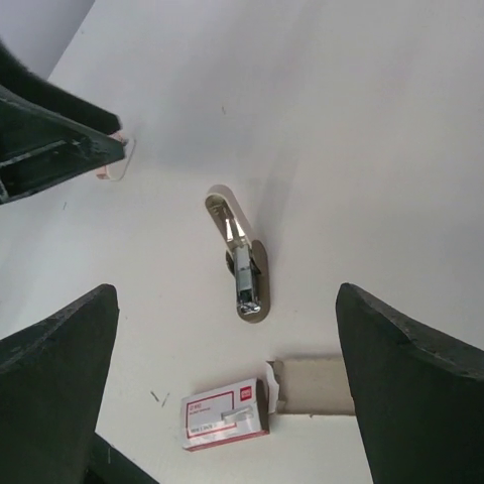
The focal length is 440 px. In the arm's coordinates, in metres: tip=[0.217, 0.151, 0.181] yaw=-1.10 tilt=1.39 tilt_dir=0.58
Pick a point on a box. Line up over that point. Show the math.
Box: at (223, 413)
Going straight down, the gripper lands at: (369, 373)
Error right in the image ≈ -0.105 m
Error up in the image ≈ -0.021 m
Image right, in the arm's axes = (cos(yaw), sin(yaw)) = (cos(-1.10), sin(-1.10)) = (0.454, -0.891)
Image up, in the arm's axes = (-sin(yaw), cos(yaw)) = (0.891, 0.454)
Move = error right · image right + error up · image up = -0.105 · (0.454, -0.891) + (-0.021) · (0.891, 0.454) = (-0.066, 0.084) m
New position = tip + move = (0.217, 0.151) + (-0.066, 0.084) = (0.151, 0.235) m
Length of the move = √((-0.066)² + 0.084²) = 0.107 m
Already lined up (within 0.02 m)? 0.107 ≥ 0.02, so no
